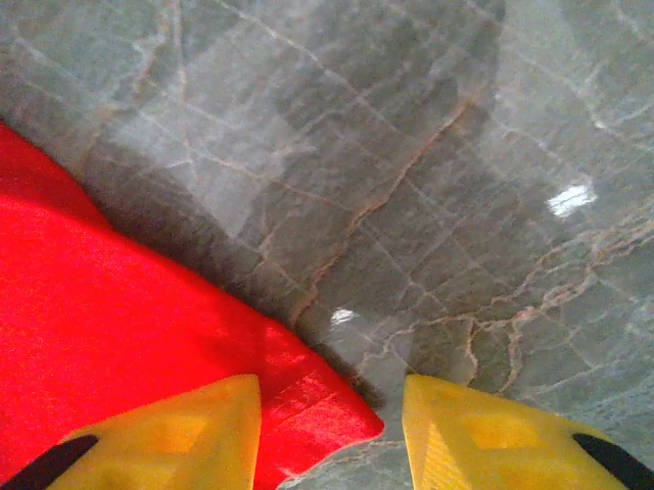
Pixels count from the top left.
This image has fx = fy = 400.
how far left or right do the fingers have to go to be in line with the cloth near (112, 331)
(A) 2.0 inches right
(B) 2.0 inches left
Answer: B
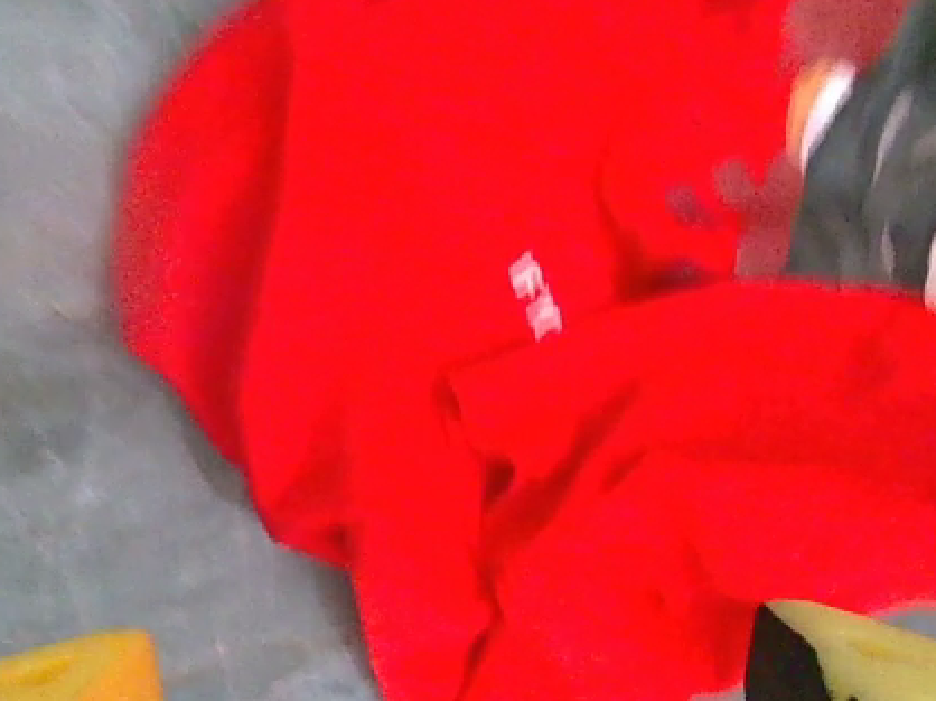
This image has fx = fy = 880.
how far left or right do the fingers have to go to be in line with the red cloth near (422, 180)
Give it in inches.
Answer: 0.3 inches left.
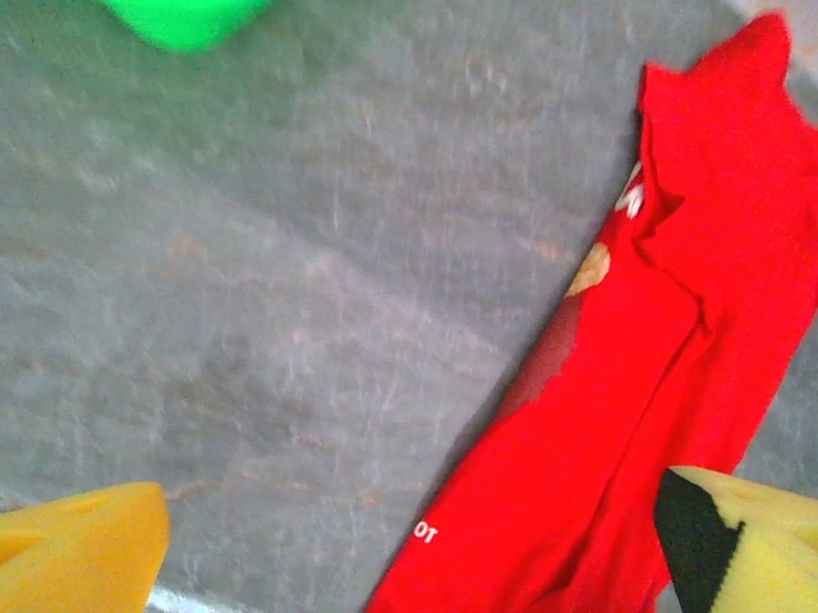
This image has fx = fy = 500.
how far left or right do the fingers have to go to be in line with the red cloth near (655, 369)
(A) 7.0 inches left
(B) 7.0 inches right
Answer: B
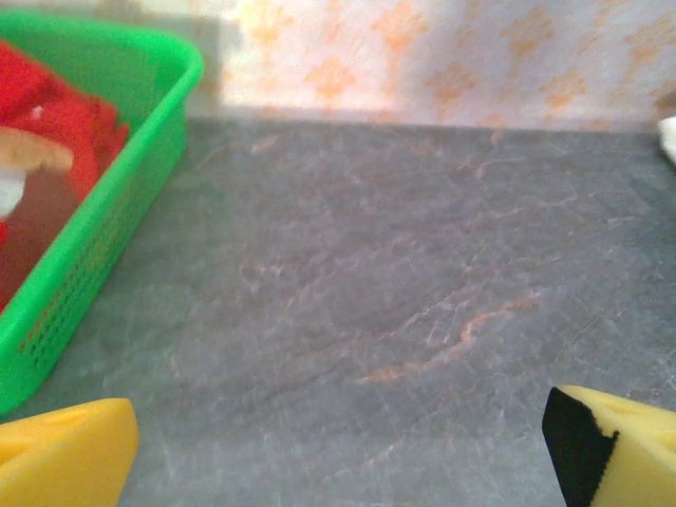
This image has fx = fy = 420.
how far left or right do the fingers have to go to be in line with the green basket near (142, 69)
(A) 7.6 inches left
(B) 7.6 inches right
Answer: A
